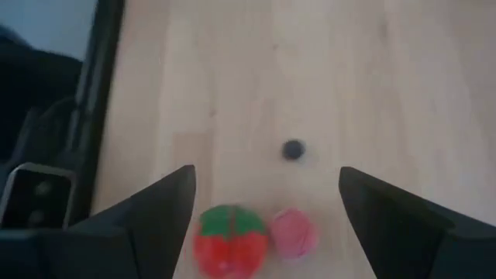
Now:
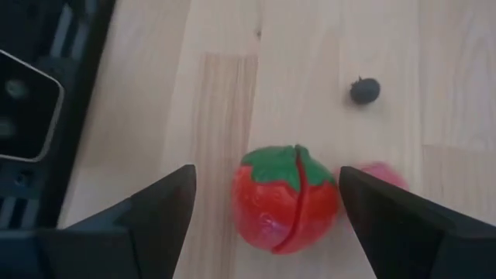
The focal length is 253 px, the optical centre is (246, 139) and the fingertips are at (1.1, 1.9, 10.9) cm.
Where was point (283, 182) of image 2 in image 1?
[219, 235]
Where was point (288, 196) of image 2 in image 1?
[223, 244]
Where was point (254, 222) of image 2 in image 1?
[203, 263]
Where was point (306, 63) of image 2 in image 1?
[250, 132]
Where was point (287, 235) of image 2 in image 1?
[226, 271]
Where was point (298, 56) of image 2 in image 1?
[244, 127]
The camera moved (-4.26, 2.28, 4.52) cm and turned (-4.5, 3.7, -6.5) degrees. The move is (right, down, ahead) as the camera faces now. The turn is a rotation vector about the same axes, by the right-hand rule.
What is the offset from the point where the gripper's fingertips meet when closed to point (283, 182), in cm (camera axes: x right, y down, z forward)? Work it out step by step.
Match in image 1: (219, 235)
Lens distortion: small
Without the rotation = (219, 235) rotated by (4.5, -3.7, 6.5) degrees = (194, 209)
Disparity in x = 194 - 283 = -89 px
Pixels from centre = 194 - 246 = -52 px
Depth = (focal length · move right - pixels from centre · move ahead) / disparity = (253 · (-4.26) - (-52) · 4.52) / (-89) = (-1077.78 - (-235.04)) / (-89) = -842.74 / (-89) = 9.5 cm
Right of the camera = (x - centre x) · depth / focal length = (283 - 246) · 9.5 / 253 = 1.4 cm
Down from the camera = (y - centre y) · depth / focal length = (182 - 139) · 9.5 / 253 = 1.6 cm
Offset = (right, down, depth) - fingertips = (1.4, 1.6, 9.5) - (1.1, 1.9, 10.9) = (0.3, -0.3, -1.4) cm
Between the fingers? yes
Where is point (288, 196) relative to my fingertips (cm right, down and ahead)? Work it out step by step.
Match in image 1: (223, 244)
Lens distortion: small
Without the rotation = (223, 244) rotated by (4.5, -3.7, 6.5) degrees = (197, 218)
Disparity in x = 197 - 288 = -91 px
Pixels from centre = 197 - 246 = -49 px
Depth = (focal length · move right - pixels from centre · move ahead) / disparity = (253 · (-4.26) - (-49) · 4.52) / (-91) = (-1077.78 - (-221.48)) / (-91) = -856.3 / (-91) = 9.4 cm
Right of the camera = (x - centre x) · depth / focal length = (288 - 246) · 9.4 / 253 = 1.6 cm
Down from the camera = (y - centre y) · depth / focal length = (196 - 139) · 9.4 / 253 = 2.1 cm
Offset = (right, down, depth) - fingertips = (1.6, 2.1, 9.4) - (1.1, 1.9, 10.9) = (0.5, 0.2, -1.5) cm
Between the fingers? yes
